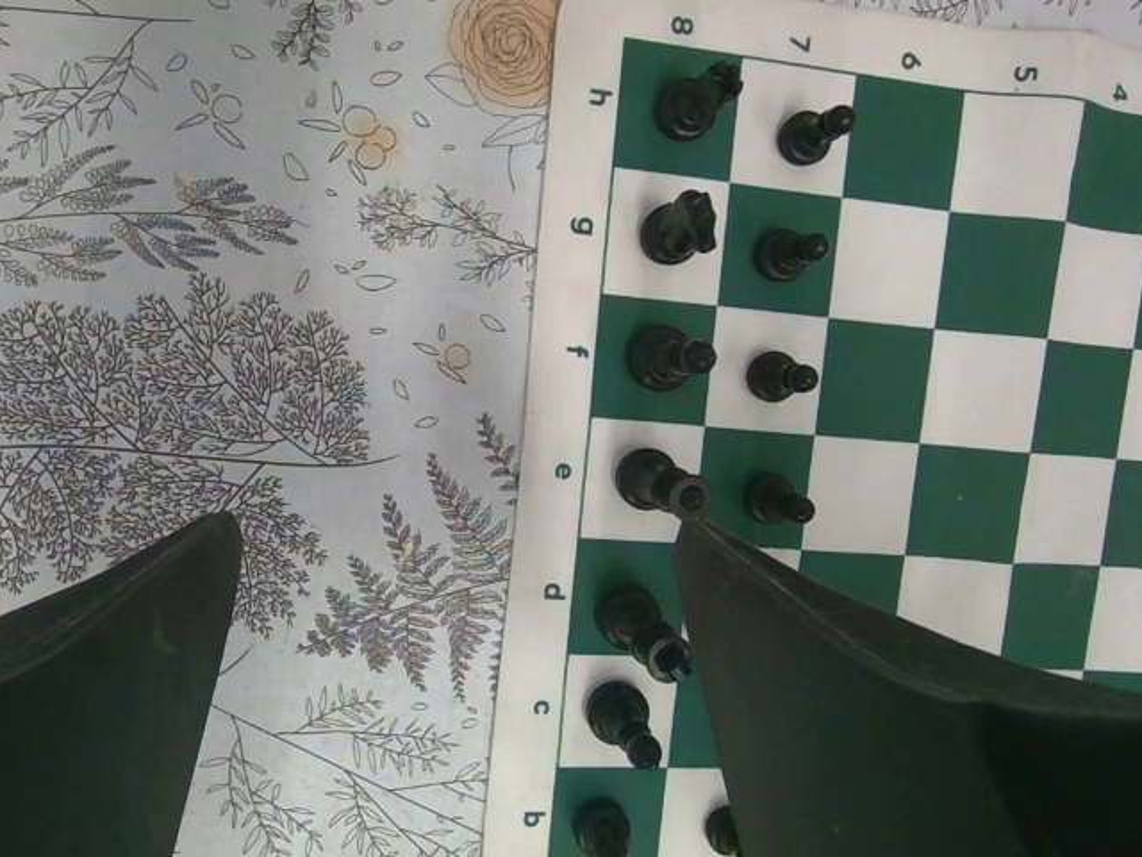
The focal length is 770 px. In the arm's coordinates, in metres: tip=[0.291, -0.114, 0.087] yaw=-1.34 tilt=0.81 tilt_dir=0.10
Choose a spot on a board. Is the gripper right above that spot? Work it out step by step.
Board: at (1000, 447)
Where the gripper would land: (427, 480)
Gap right in the image ≈ 0.188 m
Gap up in the image ≈ 0.008 m
Image right, in the arm's axes = (cos(yaw), sin(yaw)) = (cos(-1.34), sin(-1.34)) = (0.229, -0.973)
Image up, in the arm's axes = (-sin(yaw), cos(yaw)) = (0.973, 0.229)
Move = gap right * image right + gap up * image up = 0.188 * (0.229, -0.973) + 0.008 * (0.973, 0.229) = (0.051, -0.181) m
Goal = tip + move = (0.291, -0.114) + (0.051, -0.181) = (0.342, -0.295) m
Distance to move = sqrt(0.051^2 + (-0.181)^2) = 0.188 m
Lined up (within 0.02 m)? 0.188 >= 0.02, so no
